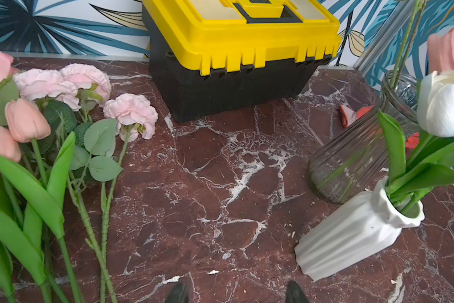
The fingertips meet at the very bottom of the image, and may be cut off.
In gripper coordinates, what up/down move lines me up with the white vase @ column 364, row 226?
down 116 millimetres
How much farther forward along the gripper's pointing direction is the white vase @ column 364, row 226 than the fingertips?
about 153 millimetres
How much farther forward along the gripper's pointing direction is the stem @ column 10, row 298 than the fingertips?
about 101 millimetres
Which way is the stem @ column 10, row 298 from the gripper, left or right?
left
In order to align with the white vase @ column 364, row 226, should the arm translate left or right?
right
